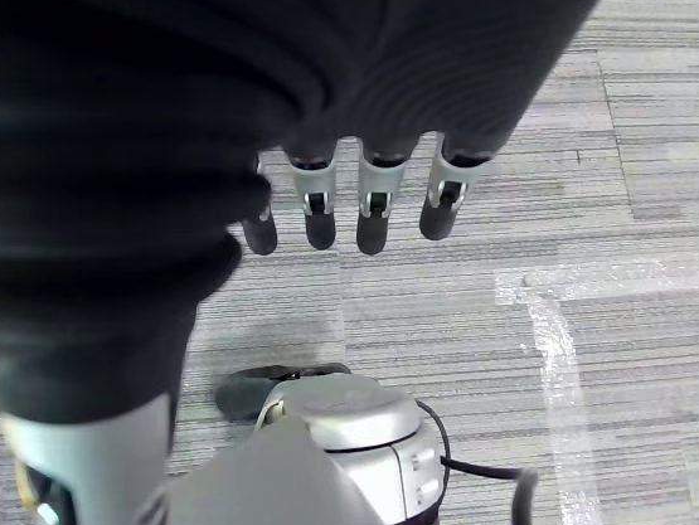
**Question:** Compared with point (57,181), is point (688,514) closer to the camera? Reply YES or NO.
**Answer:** NO

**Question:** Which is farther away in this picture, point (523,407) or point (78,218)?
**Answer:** Point (523,407)

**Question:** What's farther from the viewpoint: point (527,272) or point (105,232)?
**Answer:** Point (527,272)

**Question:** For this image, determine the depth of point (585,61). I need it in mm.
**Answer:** About 731 mm

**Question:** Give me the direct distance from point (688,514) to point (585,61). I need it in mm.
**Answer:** About 715 mm

